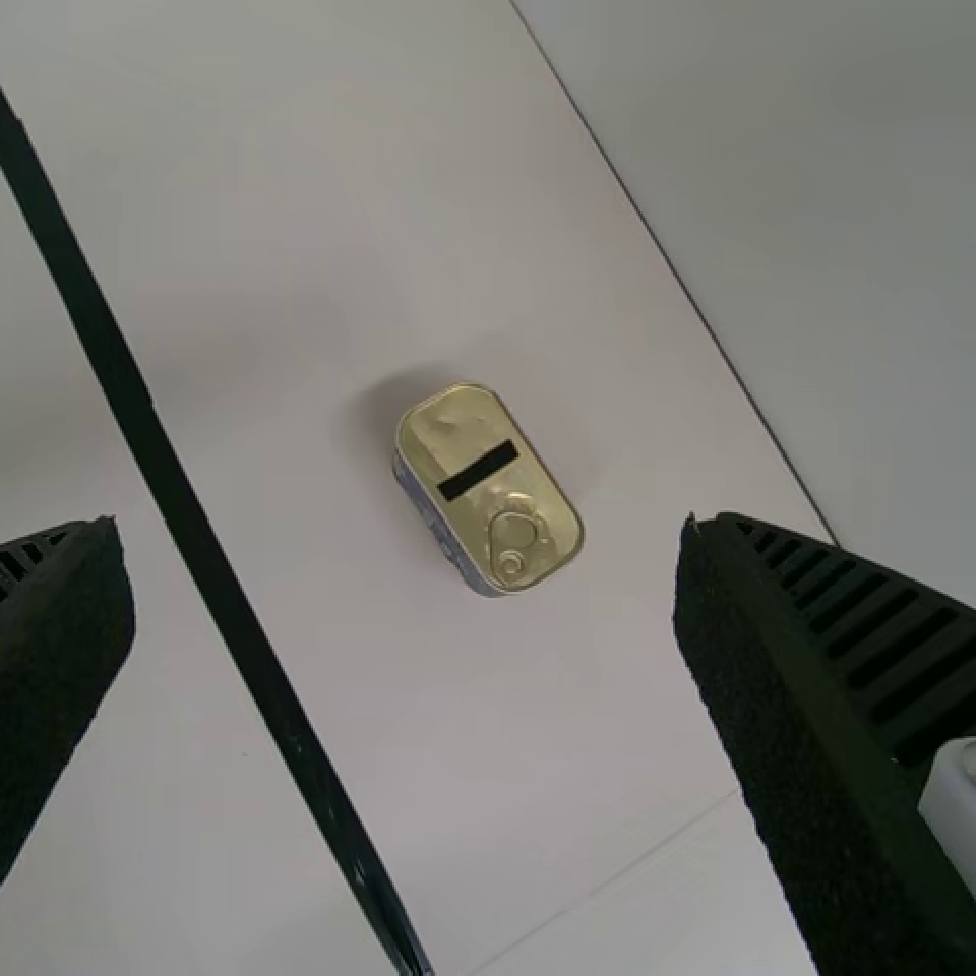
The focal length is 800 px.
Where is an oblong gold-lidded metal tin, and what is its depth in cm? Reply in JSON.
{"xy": [489, 493], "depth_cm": 37.5}
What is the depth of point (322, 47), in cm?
47.0
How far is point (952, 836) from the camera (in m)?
0.060
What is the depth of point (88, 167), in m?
0.425
